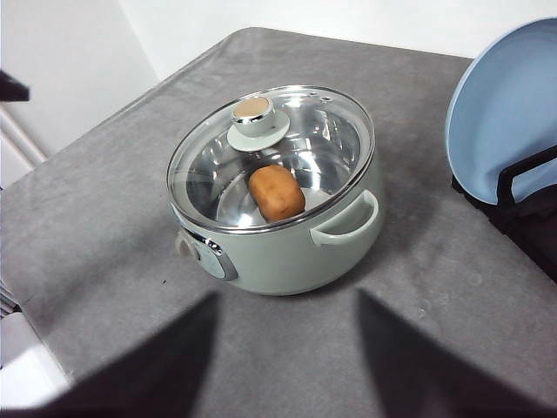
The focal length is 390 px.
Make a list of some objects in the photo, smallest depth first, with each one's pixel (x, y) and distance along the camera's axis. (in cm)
1. blue plate: [502, 111], 44.4 cm
2. black dish rack: [531, 223], 44.7 cm
3. light green cooking pot: [326, 139], 49.6 cm
4. glass pot lid: [327, 144], 50.1 cm

